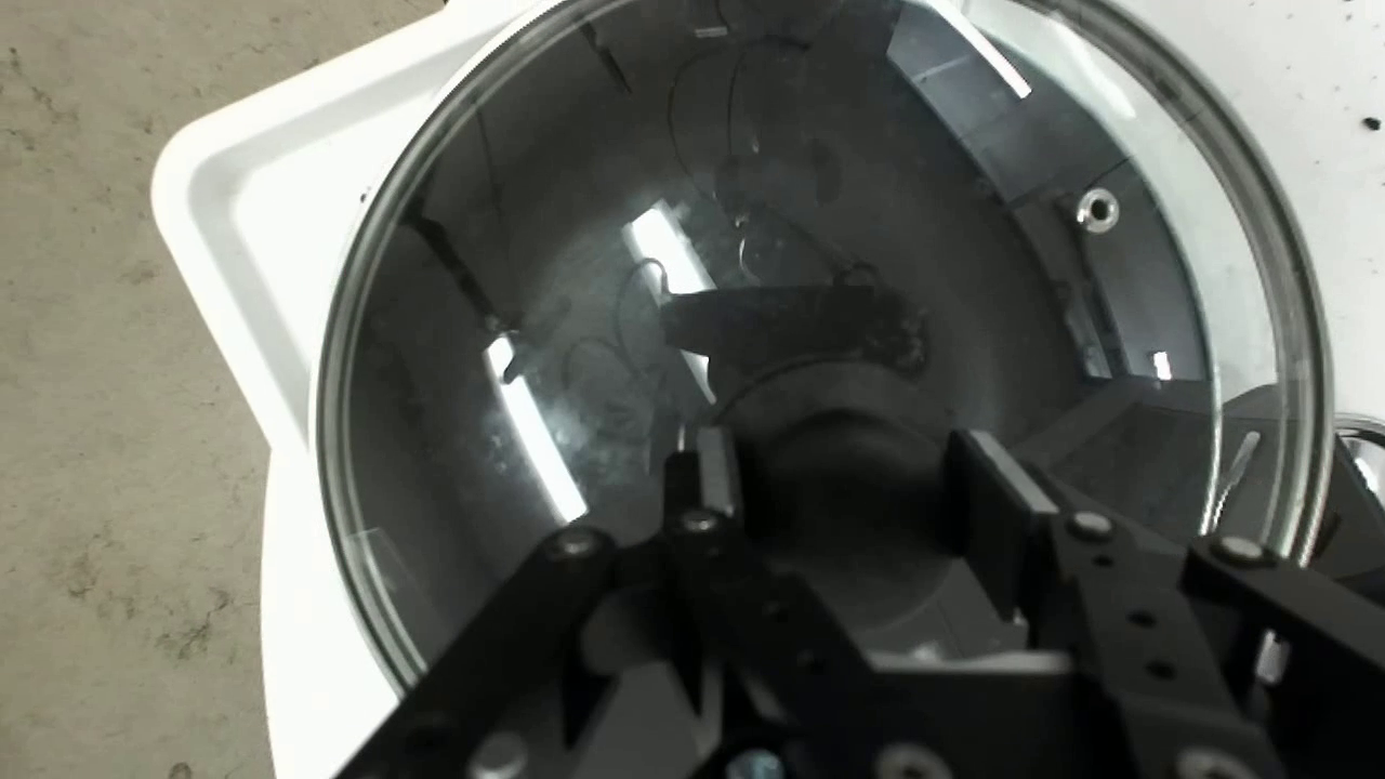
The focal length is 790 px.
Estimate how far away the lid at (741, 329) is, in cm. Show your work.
Real size: about 24.8 cm
Edges: (325, 352), (1314, 298)
Apparent size = sqrt((1314 - 325)^2 + (352 - 298)^2) = 990 px
Distance from the camera = focal length * real size / apparent size = 790 * 24.8 / 990 = 19.8 cm
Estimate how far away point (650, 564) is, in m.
0.124
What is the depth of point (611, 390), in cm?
20.7
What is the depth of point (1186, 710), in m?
0.080
